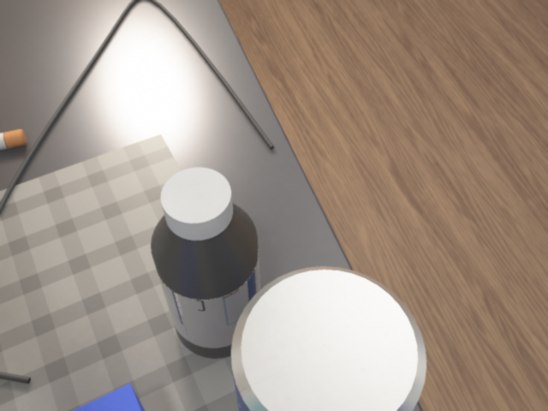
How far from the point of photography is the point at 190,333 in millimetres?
323

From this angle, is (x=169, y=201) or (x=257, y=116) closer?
(x=169, y=201)

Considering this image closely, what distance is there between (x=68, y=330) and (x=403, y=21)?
137.4 centimetres

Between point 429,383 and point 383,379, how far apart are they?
0.83m

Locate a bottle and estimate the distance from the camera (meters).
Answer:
(205, 259), 0.271 meters

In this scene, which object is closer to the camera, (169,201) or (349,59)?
(169,201)

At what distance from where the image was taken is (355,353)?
0.23 meters

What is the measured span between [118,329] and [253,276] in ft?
0.34

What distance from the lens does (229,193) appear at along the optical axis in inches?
10.35

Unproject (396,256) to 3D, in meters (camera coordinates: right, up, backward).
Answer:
(0.226, -0.094, -1.139)

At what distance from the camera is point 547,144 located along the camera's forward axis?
1299 mm

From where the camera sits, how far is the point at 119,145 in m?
0.44

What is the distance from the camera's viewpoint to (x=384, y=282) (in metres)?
1.11

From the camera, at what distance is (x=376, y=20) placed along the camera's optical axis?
60.79 inches

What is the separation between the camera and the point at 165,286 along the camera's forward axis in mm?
293

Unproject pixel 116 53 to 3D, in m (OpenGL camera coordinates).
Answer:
(-0.127, 0.123, -0.496)

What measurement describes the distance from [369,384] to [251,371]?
0.04 metres

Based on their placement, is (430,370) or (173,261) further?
(430,370)
